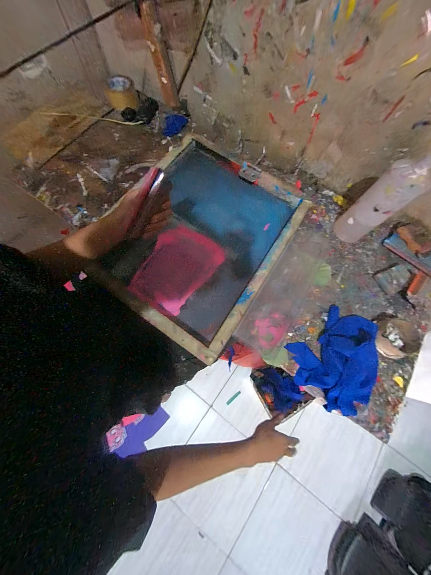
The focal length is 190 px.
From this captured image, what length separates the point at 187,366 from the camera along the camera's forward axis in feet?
1.724

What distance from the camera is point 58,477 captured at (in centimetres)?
33.4

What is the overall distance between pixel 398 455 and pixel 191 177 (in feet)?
5.091

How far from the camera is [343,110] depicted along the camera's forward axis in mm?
469

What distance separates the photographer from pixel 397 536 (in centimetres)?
81.2

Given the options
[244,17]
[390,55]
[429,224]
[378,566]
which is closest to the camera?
[390,55]

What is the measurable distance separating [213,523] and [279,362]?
3.228ft

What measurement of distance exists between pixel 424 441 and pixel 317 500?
0.631m

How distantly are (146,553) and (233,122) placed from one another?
70.62 inches

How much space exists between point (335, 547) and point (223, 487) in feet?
1.725

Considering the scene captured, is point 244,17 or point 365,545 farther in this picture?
point 365,545

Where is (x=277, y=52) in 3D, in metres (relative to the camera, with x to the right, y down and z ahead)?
(0.150, -0.574, 0.469)

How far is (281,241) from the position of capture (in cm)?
51.9

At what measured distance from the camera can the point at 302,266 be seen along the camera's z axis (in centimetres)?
53.0

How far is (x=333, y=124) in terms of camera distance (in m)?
0.501

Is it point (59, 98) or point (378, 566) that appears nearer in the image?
point (59, 98)

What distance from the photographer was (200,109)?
68.4cm

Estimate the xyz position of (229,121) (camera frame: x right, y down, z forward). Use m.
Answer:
(0.048, -0.577, 0.666)

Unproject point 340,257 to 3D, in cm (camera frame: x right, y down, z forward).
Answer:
(35.7, -8.6, 54.7)

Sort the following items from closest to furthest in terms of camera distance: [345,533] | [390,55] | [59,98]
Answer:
[390,55], [59,98], [345,533]

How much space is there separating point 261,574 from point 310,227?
53.88 inches

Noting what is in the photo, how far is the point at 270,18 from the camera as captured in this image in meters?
0.434

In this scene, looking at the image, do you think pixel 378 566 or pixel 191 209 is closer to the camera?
pixel 191 209
